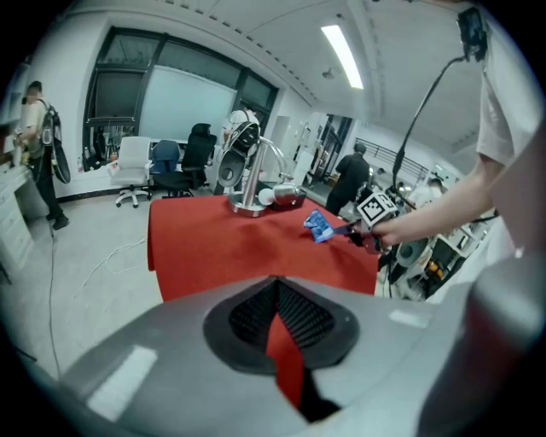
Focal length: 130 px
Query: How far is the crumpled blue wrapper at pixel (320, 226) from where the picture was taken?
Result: ~0.436m
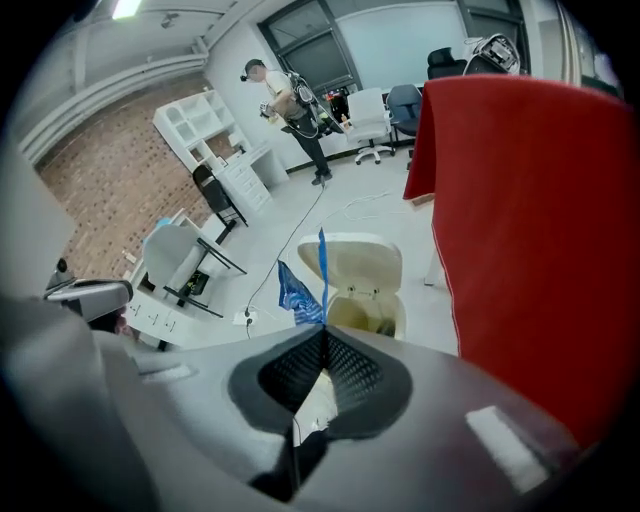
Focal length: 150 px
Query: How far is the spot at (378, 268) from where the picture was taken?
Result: ~0.234m
